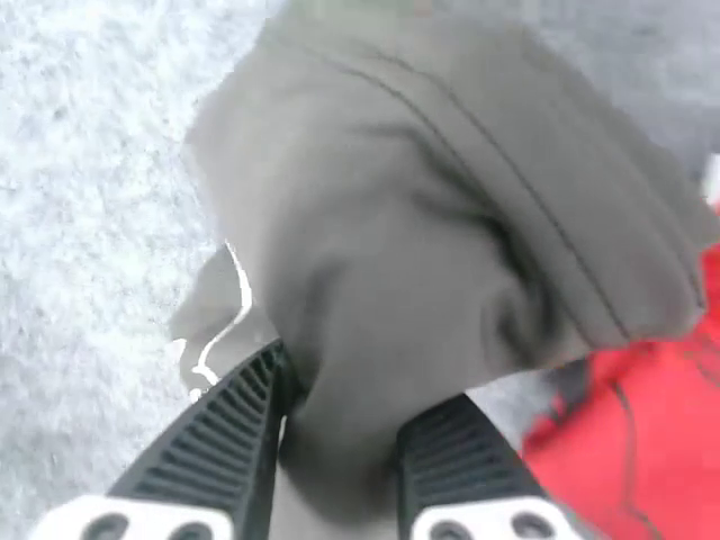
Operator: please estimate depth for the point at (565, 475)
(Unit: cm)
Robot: Close to 18.6 cm.
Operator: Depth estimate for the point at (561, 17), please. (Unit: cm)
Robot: Estimated at 19.1 cm.
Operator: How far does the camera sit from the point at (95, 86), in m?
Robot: About 0.210 m.
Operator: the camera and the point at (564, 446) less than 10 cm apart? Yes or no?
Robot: no
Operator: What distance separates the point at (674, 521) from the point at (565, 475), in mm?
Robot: Estimated: 37 mm.
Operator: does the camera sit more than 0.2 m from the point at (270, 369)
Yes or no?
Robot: no
